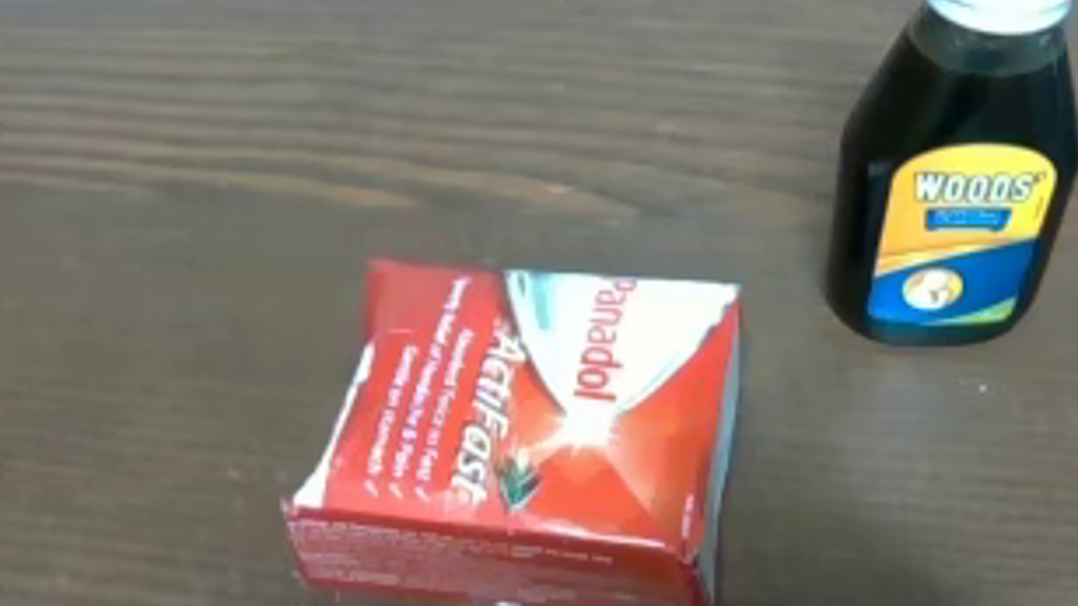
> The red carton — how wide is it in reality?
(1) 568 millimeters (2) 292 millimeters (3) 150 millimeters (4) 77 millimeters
(4)
